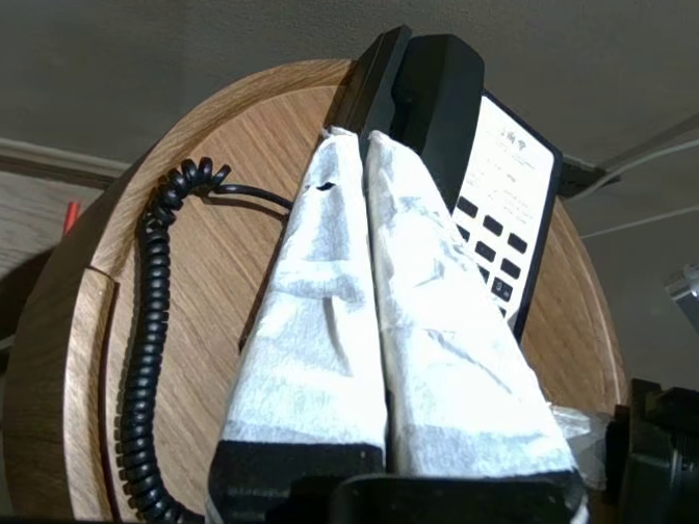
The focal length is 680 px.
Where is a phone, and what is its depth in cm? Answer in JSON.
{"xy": [414, 98], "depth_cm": 37.4}
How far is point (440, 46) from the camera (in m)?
0.387
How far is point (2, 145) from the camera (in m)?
0.817
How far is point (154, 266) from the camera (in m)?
0.331
